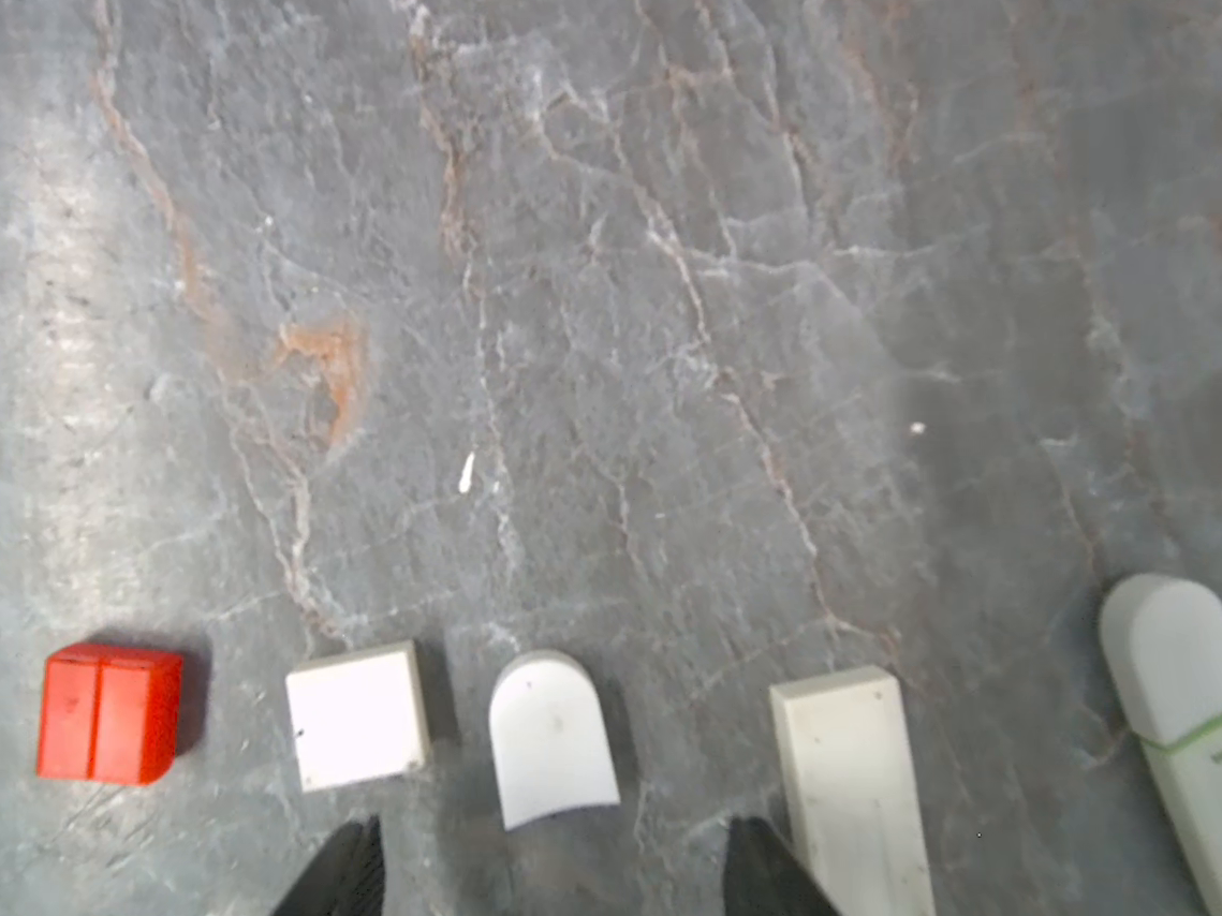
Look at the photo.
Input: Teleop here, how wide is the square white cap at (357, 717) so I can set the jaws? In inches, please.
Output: 0.8 inches
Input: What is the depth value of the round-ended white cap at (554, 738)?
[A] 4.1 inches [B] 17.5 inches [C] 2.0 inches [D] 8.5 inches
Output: [A] 4.1 inches
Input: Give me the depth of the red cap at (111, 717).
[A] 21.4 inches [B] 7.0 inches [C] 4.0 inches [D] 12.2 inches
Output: [C] 4.0 inches
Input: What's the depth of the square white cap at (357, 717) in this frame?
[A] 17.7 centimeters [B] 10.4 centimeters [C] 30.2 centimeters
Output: [B] 10.4 centimeters
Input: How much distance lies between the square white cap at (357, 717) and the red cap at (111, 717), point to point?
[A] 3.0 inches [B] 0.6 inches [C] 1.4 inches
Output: [C] 1.4 inches
